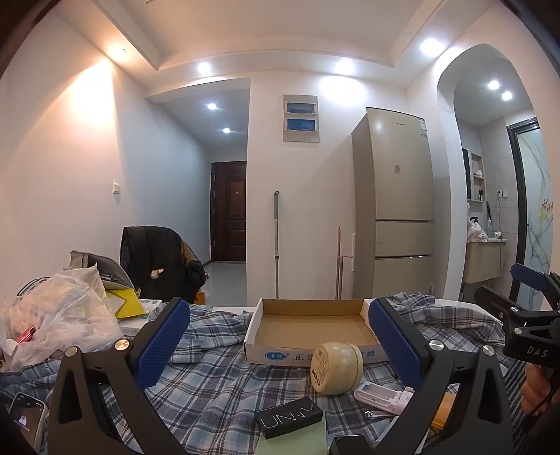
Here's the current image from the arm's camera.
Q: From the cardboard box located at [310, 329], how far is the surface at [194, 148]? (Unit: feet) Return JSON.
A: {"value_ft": 12.8}
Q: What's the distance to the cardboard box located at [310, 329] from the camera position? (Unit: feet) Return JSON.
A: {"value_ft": 1.3}
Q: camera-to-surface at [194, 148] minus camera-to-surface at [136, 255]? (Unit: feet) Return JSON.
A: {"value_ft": 7.3}
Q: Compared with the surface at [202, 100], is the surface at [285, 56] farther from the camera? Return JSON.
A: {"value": false}
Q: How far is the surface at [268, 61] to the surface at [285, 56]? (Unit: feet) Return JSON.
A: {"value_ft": 0.6}
